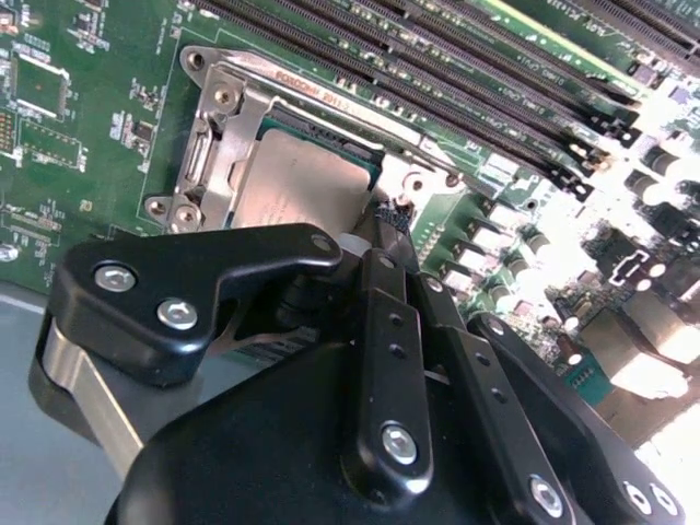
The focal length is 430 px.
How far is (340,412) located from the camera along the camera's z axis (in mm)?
73

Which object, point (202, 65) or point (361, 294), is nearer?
point (361, 294)

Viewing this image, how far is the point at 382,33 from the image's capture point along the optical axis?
0.13 metres

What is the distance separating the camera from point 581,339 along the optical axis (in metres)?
0.19

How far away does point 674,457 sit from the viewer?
164mm

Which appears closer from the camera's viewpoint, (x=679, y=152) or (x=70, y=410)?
(x=70, y=410)

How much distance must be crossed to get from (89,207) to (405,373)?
0.14 meters

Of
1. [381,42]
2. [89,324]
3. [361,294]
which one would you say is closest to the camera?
[89,324]

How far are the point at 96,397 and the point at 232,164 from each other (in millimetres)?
95

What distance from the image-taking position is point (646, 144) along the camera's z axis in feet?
0.43

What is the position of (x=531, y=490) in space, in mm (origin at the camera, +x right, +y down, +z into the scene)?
(28, 35, 65)

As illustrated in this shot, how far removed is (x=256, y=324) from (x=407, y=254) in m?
0.06

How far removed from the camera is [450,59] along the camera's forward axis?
5.22 inches

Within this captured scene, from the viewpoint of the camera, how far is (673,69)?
0.13 m

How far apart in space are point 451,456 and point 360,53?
11.4 centimetres

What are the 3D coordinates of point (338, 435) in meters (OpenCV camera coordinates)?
(-0.002, 0.028, 0.069)

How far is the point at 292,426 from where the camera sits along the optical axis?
6.7cm

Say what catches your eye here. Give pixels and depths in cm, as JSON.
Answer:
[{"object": "cpu cover", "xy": [231, 147], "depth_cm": 14.3}]
